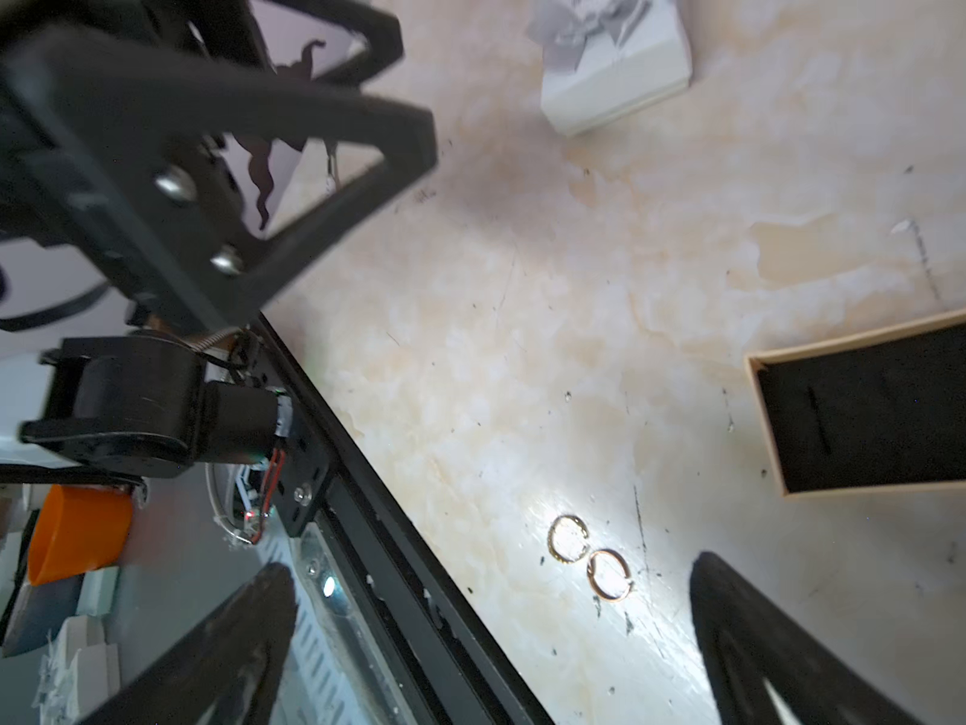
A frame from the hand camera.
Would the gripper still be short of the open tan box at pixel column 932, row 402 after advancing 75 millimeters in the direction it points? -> nope
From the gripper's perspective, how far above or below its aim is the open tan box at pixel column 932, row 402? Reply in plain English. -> Aligning the fingers with the open tan box at pixel column 932, row 402, as seen in the wrist camera, takes a vertical move of 18 millimeters up.
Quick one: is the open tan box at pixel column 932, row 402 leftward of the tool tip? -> nope
